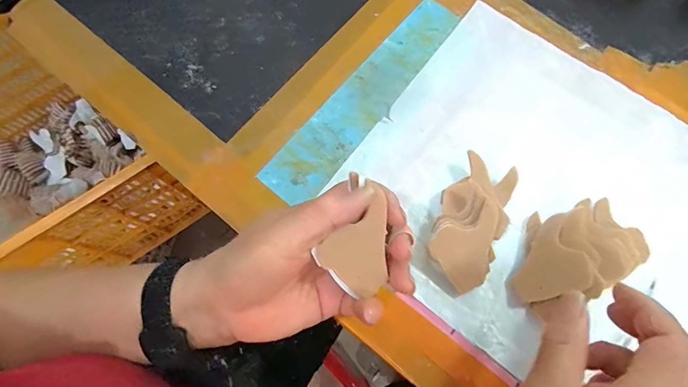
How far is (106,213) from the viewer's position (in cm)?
63.9

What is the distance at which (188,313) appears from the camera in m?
0.246

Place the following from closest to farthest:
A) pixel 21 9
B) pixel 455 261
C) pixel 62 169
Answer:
pixel 455 261 < pixel 21 9 < pixel 62 169

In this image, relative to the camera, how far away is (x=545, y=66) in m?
0.362

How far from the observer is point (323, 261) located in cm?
24.5

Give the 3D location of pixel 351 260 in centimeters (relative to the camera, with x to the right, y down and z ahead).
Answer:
(0.5, 4.3, 25.0)

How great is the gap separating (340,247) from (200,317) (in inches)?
3.91

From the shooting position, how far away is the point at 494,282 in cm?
31.1

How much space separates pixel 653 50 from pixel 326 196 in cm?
36.2

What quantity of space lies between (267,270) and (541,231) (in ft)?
0.697

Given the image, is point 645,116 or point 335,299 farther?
point 645,116

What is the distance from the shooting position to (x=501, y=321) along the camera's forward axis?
0.991 ft

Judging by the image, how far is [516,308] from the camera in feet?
0.994

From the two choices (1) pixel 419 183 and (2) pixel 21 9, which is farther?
(2) pixel 21 9

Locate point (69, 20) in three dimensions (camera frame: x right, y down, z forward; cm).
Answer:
(-26.2, -16.5, 37.1)

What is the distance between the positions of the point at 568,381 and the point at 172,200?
27.49 inches

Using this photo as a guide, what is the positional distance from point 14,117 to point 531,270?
97.2cm

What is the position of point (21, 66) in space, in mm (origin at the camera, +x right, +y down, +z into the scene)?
(-583, -230, 701)

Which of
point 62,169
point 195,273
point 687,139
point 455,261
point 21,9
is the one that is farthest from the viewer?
point 62,169

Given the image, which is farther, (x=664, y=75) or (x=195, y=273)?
(x=664, y=75)

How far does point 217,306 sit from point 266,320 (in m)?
0.031

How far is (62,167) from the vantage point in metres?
0.836

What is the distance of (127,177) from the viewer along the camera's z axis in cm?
56.7
